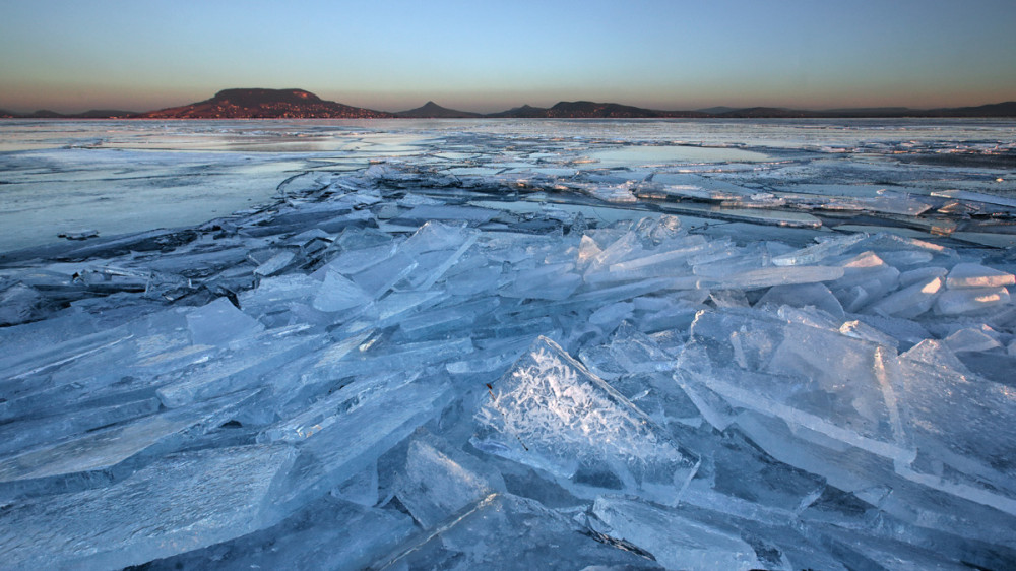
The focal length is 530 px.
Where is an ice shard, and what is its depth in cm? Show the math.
Position in the image: (578, 429)
Edge pixels: (491, 388), (688, 480)
Apparent size = sqrt((688 - 491)**2 + (480 - 388)**2) = 217 px
True size ~ 45.0 cm
Distance from the camera = focal length * true size / apparent size = 530 * 45.0 / 217 = 109.9 cm
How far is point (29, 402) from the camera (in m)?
1.345
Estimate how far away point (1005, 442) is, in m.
1.026
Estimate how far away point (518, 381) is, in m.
1.164
